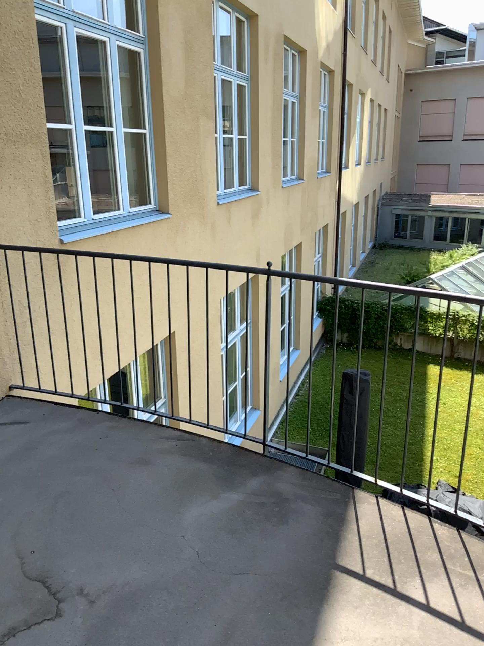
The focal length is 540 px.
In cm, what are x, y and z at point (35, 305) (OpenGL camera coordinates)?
(-149, 8, -389)

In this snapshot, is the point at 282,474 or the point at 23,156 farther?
the point at 23,156

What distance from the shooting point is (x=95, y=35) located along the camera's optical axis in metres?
4.32

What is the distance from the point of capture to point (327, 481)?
2652 millimetres

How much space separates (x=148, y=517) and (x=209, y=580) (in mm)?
468

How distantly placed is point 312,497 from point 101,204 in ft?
10.3

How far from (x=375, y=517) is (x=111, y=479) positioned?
1287 millimetres

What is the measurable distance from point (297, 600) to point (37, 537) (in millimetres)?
1132

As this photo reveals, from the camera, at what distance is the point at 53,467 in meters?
2.80

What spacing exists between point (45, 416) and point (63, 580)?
1.43m

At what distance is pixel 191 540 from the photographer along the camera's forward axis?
2.27 m

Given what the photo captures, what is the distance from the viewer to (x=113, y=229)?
4.68m

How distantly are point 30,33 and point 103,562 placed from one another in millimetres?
3260

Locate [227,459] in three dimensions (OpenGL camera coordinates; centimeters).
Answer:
(-7, -76, -287)

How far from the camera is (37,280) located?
3879mm

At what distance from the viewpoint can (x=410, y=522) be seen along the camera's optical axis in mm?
2354

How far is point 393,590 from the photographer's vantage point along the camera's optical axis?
199 centimetres

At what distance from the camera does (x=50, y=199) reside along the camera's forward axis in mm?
3830

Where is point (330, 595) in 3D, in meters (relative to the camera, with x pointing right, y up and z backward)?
(0.33, -1.03, -1.98)
